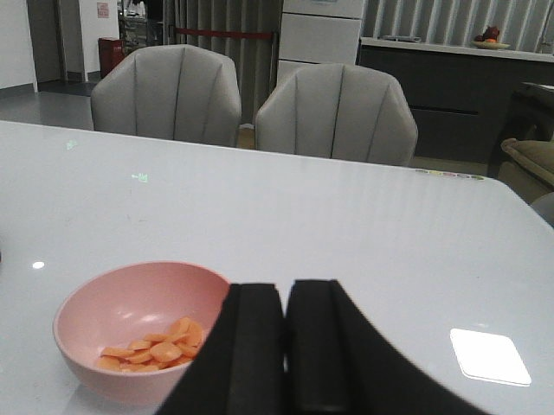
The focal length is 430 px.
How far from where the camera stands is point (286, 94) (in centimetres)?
126.2

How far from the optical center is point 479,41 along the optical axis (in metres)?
2.95

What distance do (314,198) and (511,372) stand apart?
1.266 ft

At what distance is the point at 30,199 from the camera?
0.61 metres

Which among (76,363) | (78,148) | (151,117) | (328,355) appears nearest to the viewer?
(328,355)

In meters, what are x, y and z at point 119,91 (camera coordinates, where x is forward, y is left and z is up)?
(1.327, 0.479, 0.329)

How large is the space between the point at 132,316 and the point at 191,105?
3.546ft

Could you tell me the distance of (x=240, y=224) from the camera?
0.59 metres

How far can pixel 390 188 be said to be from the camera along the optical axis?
77.0cm

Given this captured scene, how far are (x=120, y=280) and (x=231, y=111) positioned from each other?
951 millimetres

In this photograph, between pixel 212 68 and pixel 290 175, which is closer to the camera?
pixel 290 175

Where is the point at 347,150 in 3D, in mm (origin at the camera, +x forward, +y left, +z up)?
(1299, -222, 142)

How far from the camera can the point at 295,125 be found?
129.2cm

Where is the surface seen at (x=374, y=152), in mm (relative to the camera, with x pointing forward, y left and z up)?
(1251, -293, 132)

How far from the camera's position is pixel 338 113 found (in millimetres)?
1303

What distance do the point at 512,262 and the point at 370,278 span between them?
208 millimetres

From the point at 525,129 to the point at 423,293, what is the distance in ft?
5.23

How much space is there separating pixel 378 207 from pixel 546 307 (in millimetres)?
271

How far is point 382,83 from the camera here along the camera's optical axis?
4.117 feet

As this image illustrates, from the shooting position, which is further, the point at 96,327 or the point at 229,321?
the point at 96,327

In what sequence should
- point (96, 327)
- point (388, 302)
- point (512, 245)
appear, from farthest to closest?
point (512, 245)
point (388, 302)
point (96, 327)

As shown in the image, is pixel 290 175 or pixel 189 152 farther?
pixel 189 152

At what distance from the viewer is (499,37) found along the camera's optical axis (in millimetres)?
2867
